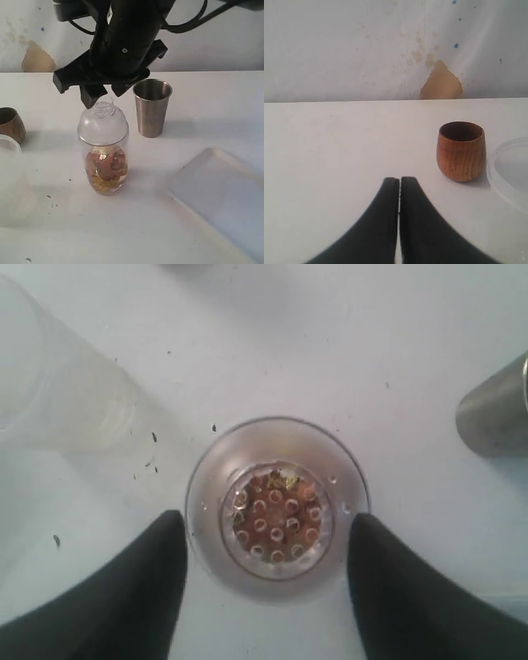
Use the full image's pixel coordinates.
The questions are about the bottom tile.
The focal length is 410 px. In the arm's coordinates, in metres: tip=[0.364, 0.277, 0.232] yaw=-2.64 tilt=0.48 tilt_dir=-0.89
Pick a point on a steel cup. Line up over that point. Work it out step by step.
Steel cup: pixel (494, 412)
Going straight down, the gripper lands at: (282, 514)
Gap right in the picture ~ 0.141 m
Gap up in the picture ~ 0.074 m
Picture right, in the arm's axes = (cos(yaw), sin(yaw)) = (cos(-2.64), sin(-2.64)) = (-0.877, -0.481)
Picture up, in the arm's axes = (-sin(yaw), cos(yaw)) = (0.481, -0.877)
Move = gap right * picture right + gap up * picture up = 0.141 * (-0.877, -0.481) + 0.074 * (0.481, -0.877) = (-0.088, -0.133) m
Target = tip + move = (0.364, 0.277) + (-0.088, -0.133) = (0.276, 0.144) m
Distance to move = sqrt((-0.088)**2 + (-0.133)**2) = 0.159 m
Lined up to begin with (within 0.02 m)? 0.159 >= 0.02, so no
